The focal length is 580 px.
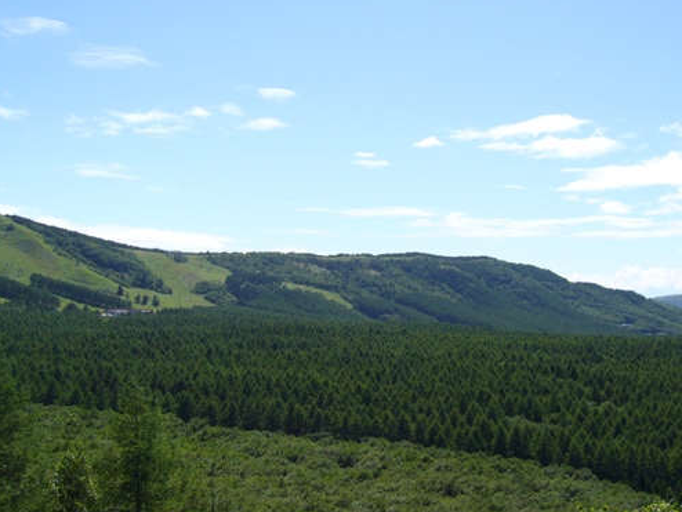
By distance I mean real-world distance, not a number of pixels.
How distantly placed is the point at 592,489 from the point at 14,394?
191 feet

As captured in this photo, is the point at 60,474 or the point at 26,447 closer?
the point at 60,474

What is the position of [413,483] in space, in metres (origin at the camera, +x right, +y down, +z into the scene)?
(8.07, 25.29, 65.69)

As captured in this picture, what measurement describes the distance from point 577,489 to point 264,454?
3848 cm

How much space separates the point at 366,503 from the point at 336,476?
10.4 meters

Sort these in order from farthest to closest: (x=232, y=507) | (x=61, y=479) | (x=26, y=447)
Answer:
(x=232, y=507) > (x=26, y=447) > (x=61, y=479)

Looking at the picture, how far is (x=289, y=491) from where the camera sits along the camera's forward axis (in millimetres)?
62175

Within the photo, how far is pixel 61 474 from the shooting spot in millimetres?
31281

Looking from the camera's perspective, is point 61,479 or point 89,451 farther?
point 89,451

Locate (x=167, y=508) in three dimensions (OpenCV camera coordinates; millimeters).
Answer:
(-9350, 13606, 31877)

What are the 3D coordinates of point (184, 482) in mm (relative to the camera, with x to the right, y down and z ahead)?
(-9036, 13027, 34017)

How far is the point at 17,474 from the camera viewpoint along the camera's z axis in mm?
36981

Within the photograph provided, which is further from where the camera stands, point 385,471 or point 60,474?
point 385,471

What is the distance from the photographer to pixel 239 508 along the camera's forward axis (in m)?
54.6

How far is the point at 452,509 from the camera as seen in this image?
2256 inches

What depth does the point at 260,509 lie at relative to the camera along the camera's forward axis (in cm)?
5497

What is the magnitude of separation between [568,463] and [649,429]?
48.9 ft

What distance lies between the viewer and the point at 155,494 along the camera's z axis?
31.1 metres

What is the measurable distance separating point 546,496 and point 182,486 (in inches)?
1707

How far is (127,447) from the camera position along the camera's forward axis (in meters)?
30.8

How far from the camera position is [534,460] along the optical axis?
76.7m

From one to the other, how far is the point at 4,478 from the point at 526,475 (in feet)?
181

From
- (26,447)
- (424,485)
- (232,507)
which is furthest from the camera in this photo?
(424,485)
